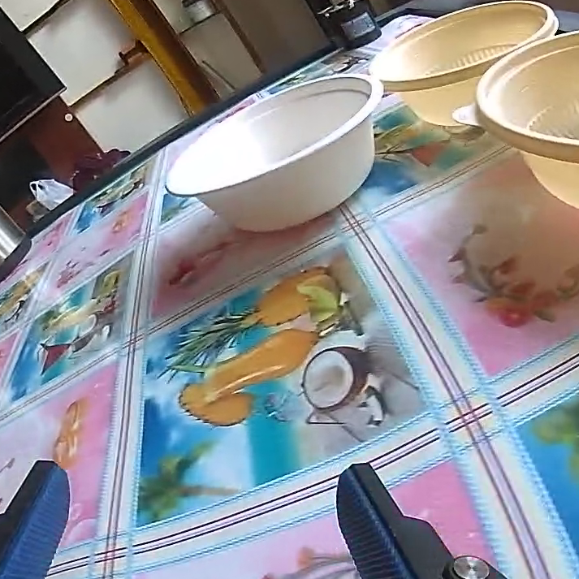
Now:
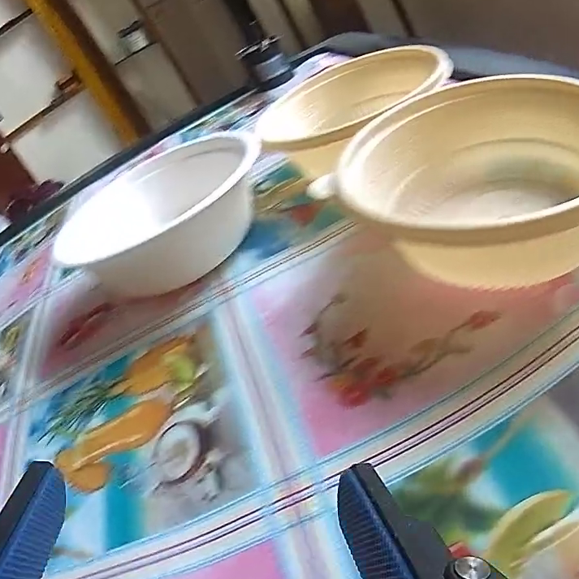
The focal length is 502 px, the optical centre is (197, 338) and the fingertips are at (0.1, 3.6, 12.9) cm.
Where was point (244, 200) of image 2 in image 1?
[369, 137]
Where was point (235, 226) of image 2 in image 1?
[360, 163]
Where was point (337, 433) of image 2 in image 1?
[504, 352]
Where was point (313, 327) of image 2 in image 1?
[459, 255]
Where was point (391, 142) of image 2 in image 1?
[521, 80]
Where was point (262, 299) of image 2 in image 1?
[399, 230]
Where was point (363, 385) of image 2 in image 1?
[521, 307]
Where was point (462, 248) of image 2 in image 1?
out of view
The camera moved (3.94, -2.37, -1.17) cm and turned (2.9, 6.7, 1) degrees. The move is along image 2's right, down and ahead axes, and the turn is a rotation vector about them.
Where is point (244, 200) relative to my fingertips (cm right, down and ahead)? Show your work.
In image 1: (369, 137)
Lens distortion: too large to triangulate
Estimated depth ≈ 28.7 cm
Right of the camera ≈ 2.8 cm
Down from the camera ≈ -8.1 cm
Offset = (right, down, depth) − fingertips = (2.8, -8.1, 28.7) − (0.1, 3.6, 12.9) = (2.7, -11.7, 15.8) cm
Would the fingertips close on that exact spot? no
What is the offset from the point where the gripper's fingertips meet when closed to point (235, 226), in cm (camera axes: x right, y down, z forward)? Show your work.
In image 1: (360, 163)
Lens distortion: too large to triangulate
Estimated depth ≈ 29.0 cm
Right of the camera = (x − centre x) × depth / focal length = (235 − 197) × 29.0 / 502 = 2.2 cm
Down from the camera = (y − centre y) × depth / focal length = (226 − 338) × 29.0 / 502 = -6.5 cm
Offset = (right, down, depth) − fingertips = (2.2, -6.5, 29.0) − (0.1, 3.6, 12.9) = (2.1, -10.1, 16.1) cm
Would the fingertips close on that exact spot? no
